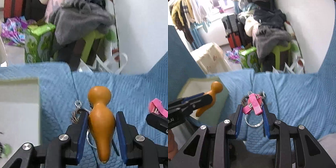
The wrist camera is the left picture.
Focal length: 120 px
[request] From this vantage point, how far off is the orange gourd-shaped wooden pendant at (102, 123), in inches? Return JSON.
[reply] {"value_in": 4.3}
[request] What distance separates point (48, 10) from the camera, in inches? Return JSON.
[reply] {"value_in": 35.3}
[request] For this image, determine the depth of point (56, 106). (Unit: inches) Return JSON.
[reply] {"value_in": 12.8}
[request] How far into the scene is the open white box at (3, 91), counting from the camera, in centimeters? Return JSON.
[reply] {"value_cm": 24.2}
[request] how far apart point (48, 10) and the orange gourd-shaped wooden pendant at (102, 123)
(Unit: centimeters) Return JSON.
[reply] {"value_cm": 108.8}
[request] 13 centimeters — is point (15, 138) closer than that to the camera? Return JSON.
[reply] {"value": false}
